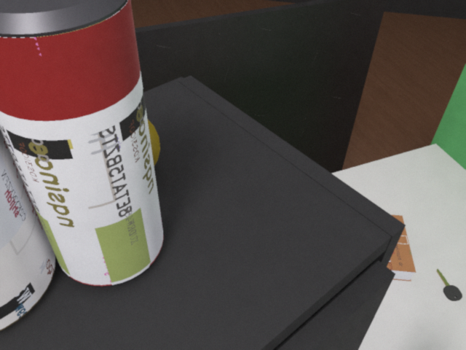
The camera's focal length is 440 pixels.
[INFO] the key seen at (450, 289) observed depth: 0.73 metres
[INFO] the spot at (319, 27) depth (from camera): 1.05 metres
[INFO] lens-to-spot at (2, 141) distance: 0.16 metres
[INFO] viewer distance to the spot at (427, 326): 0.69 metres
